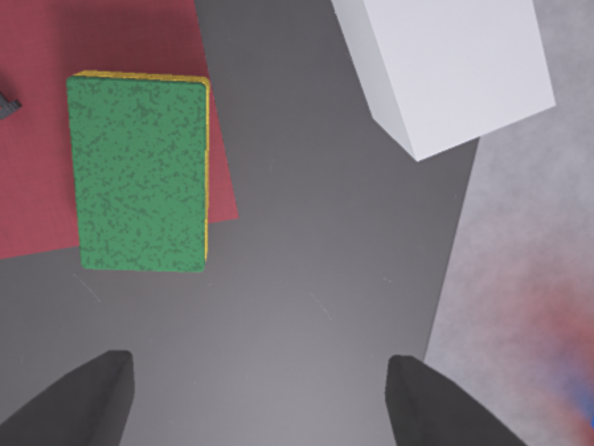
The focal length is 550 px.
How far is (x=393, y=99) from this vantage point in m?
0.242

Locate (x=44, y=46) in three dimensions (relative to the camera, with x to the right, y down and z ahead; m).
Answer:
(-0.141, -0.098, 0.304)

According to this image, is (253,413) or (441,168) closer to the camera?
(441,168)

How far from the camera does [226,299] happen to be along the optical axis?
14.71 inches

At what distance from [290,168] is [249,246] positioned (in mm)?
59

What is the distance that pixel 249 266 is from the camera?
0.366 m

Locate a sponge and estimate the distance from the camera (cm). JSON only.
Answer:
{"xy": [140, 170], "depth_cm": 30.6}

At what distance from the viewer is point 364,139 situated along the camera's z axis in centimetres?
33.9

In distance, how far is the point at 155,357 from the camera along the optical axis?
1.269ft

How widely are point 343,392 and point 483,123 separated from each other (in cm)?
24.2

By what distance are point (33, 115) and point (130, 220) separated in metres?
0.083

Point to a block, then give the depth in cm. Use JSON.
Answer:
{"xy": [445, 50], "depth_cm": 22.9}

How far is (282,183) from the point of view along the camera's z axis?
34.6 centimetres

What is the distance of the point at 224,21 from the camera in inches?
12.11

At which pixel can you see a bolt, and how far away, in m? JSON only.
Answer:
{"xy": [0, 99], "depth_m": 0.303}

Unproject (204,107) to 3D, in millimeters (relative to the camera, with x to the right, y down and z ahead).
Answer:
(-50, -62, 296)

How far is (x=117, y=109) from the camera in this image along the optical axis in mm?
292

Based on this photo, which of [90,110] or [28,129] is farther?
[28,129]

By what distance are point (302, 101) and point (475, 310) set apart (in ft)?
4.127
